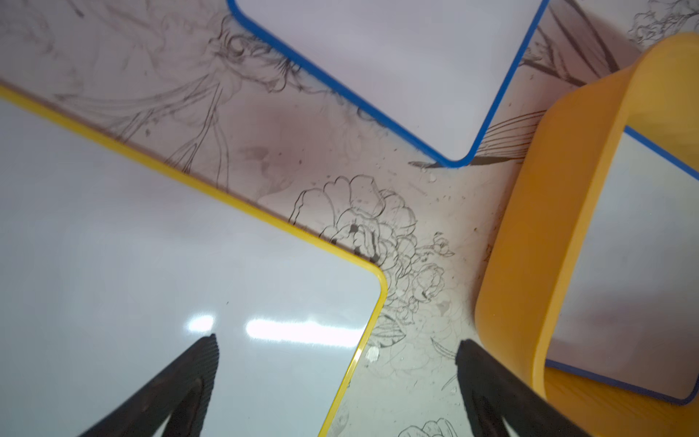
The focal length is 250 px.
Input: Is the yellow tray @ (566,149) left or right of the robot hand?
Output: right
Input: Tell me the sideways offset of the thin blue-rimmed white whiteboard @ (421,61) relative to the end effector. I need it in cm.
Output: right 6.4 centimetres
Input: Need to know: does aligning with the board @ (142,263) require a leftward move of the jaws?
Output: yes
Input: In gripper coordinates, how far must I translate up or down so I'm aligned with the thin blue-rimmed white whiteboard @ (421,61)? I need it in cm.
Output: up 10.1 centimetres
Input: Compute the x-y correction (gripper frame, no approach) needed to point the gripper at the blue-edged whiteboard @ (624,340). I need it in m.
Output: right 0.300 metres / down 0.138 metres
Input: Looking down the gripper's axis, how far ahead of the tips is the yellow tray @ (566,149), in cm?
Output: 10.6 centimetres
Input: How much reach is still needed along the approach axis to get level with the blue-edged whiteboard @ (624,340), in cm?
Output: 10.9 centimetres
